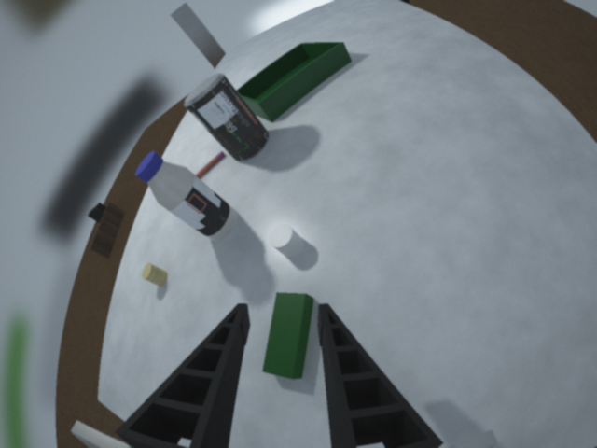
3D distance between the can seen at column 228, row 118 and the cylinder seen at column 154, row 274	23 cm
the can seen at column 228, row 118 distance to camera	29 cm
Distance (the tray seen at column 295, row 83, the bottle seen at column 187, row 197)	25 cm
3D distance between point column 294, row 191 and the block seen at column 288, row 335	15 cm
est. distance the pen seen at column 210, row 164 to point column 354, row 275	30 cm
